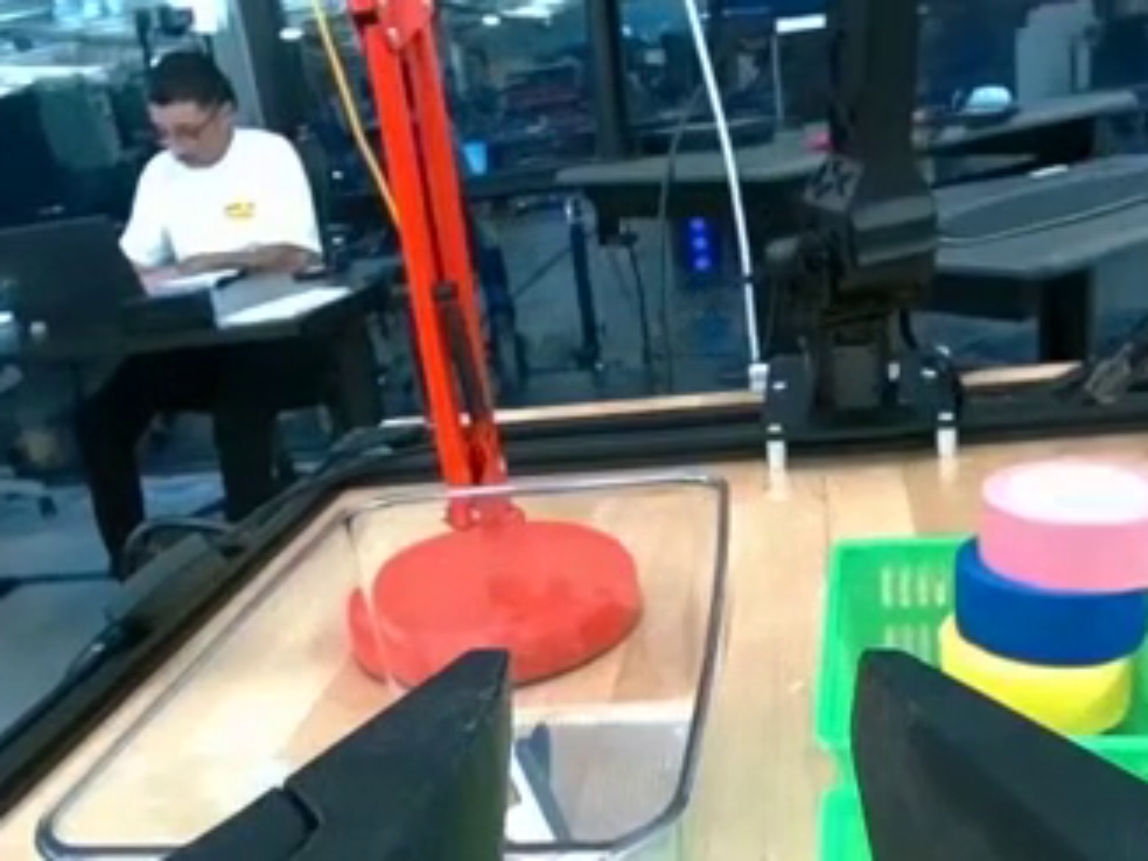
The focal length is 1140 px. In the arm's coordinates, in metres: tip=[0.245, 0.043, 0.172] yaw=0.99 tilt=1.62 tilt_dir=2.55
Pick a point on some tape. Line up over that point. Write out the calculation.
Tape: at (1072, 698)
Where the gripper would land: below the image
Gap right in the image ≈ 0.138 m
Gap up in the image ≈ 0.235 m
Image right, in the arm's axes = (cos(yaw), sin(yaw)) = (cos(0.99), sin(0.99)) = (0.549, 0.836)
Image up, in the arm's axes = (-sin(yaw), cos(yaw)) = (-0.836, 0.549)
Move = gap right * image right + gap up * image up = 0.138 * (0.549, 0.836) + 0.235 * (-0.836, 0.549) = (-0.121, 0.244) m
New position = tip + move = (0.245, 0.043) + (-0.121, 0.244) = (0.124, 0.287) m
Length of the move = sqrt((-0.121)^2 + 0.244^2) = 0.272 m
Lined up already (within 0.02 m)? 0.272 >= 0.02, so no
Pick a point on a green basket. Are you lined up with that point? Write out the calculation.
Green basket: at (887, 575)
Where the gripper would land: below the image
Gap right in the image ≈ 0.104 m
Gap up in the image ≈ 0.340 m
Image right, in the arm's axes = (cos(yaw), sin(yaw)) = (cos(0.99), sin(0.99)) = (0.549, 0.836)
Image up, in the arm's axes = (-sin(yaw), cos(yaw)) = (-0.836, 0.549)
Move = gap right * image right + gap up * image up = 0.104 * (0.549, 0.836) + 0.340 * (-0.836, 0.549) = (-0.227, 0.274) m
New position = tip + move = (0.245, 0.043) + (-0.227, 0.274) = (0.018, 0.317) m
Length of the move = sqrt((-0.227)^2 + 0.274^2) = 0.356 m
Lined up (within 0.02 m)? 0.356 >= 0.02, so no
